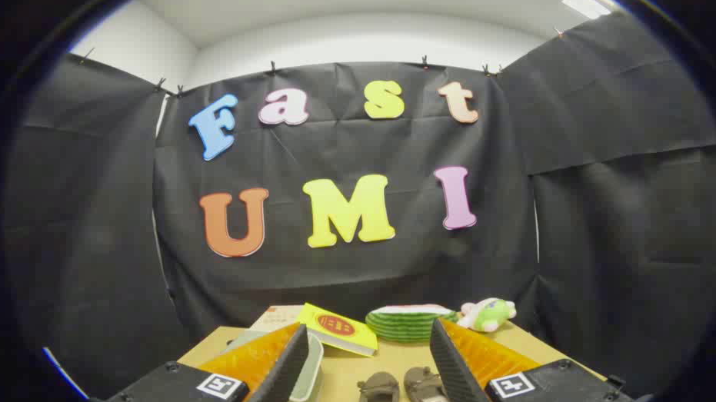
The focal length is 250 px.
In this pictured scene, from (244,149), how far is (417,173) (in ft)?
2.52

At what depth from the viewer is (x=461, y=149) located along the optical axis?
3.438 feet

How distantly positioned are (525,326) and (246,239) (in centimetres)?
145.6

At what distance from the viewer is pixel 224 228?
3.093 ft

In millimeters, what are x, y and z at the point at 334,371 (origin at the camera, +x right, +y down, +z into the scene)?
(-77, 562, 549)

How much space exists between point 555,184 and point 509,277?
0.55m

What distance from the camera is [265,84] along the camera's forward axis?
3.471 feet

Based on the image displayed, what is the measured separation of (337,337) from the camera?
62.9 cm

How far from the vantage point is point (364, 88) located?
107.8 centimetres

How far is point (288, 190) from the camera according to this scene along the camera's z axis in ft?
3.23

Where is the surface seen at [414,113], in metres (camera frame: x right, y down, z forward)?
(0.256, -0.476, 1.073)

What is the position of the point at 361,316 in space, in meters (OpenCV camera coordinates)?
(0.012, 0.536, 0.907)

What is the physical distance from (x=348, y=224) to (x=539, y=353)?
0.88 meters

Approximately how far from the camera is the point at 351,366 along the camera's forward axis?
581 mm

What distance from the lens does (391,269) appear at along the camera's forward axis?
947mm

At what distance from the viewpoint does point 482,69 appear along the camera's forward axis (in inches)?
45.31

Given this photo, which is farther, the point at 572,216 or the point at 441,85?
the point at 441,85

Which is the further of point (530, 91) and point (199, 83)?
point (199, 83)

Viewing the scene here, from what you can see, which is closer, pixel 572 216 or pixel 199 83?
pixel 572 216

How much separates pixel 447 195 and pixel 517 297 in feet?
2.23

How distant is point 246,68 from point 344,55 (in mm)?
554
